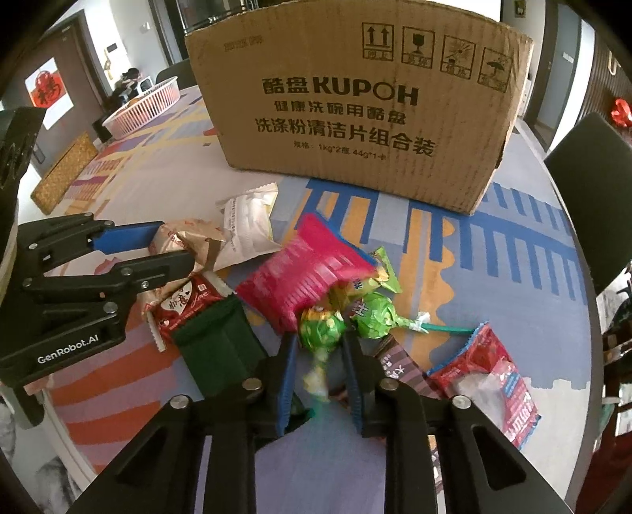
The spot at (329, 101) appears at a camera distance of 0.128 m.
Measured from the camera, the spot at (399, 128) is 0.127 m away.
From where the picture was taken, the spot at (257, 68) is about 0.115 m away.
In this image, the depth of the spot at (330, 220) is roughly 0.177 m.
The camera sees the spot at (180, 206) at a depth of 0.209 m.
From the viewpoint of this photo, the spot at (244, 273) is 0.161 m away.
The distance between the lens and the spot at (370, 111) is 0.125 m.
